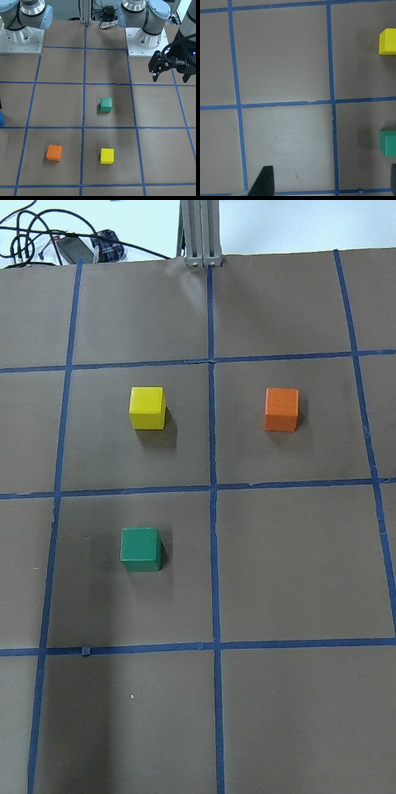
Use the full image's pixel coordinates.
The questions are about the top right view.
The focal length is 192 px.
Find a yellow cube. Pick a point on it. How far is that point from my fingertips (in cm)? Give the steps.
Where the fingertips would meet: at (330, 169), depth ≈ 16.0 cm
Yellow cube: at (394, 41), depth ≈ 41.8 cm
Forward = object depth - fingertip depth = 41.8 - 16.0 = 25.8 cm
Right of the fingertips ≈ 15.9 cm
Down from the fingertips ≈ -18.5 cm
Total distance = √(forward² + right² + down²) = √(25.8² + 15.9² + (-18.5)²) = 35.5 cm
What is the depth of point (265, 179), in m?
0.125
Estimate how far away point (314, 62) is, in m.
0.473
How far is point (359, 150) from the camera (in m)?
0.492
